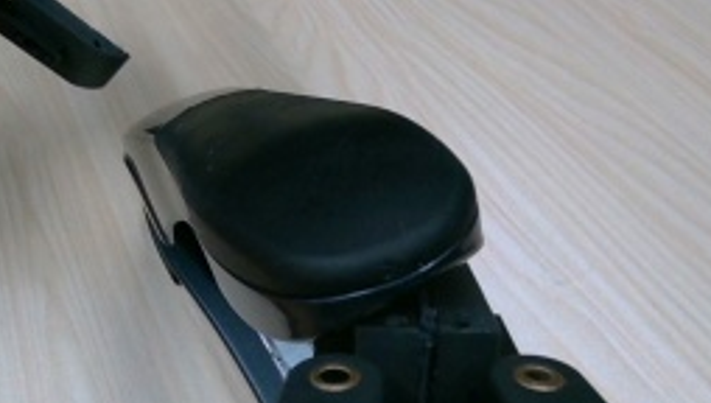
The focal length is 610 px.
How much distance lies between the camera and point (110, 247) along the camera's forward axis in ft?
0.945

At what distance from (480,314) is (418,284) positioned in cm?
1.1

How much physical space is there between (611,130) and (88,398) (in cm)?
28.2

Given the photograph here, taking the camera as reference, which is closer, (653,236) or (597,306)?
(597,306)

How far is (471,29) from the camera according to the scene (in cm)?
37.3

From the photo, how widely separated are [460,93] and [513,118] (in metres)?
0.033

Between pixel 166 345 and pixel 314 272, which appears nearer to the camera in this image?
pixel 314 272

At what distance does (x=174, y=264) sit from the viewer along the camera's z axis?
10.64 inches

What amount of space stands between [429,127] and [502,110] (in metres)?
0.041

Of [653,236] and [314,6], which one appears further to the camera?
[314,6]

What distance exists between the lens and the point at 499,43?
364 millimetres

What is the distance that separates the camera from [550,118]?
1.074ft

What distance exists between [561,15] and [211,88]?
0.214m

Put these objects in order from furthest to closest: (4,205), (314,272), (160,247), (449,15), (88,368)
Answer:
(449,15) → (4,205) → (160,247) → (88,368) → (314,272)

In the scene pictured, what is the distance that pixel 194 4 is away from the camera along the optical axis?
39.8cm

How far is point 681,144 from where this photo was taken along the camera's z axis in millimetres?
313

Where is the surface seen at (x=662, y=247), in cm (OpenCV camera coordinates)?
(14.0, 2.1, 27.7)

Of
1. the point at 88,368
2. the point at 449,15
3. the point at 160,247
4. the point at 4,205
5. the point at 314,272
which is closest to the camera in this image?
the point at 314,272

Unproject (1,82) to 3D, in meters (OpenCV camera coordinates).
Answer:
(-0.209, -0.070, 0.361)

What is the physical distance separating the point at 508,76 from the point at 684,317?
0.159m

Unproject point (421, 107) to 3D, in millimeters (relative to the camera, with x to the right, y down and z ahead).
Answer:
(36, -51, 336)

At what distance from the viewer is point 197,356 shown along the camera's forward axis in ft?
0.831

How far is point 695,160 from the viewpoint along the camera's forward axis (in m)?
0.306
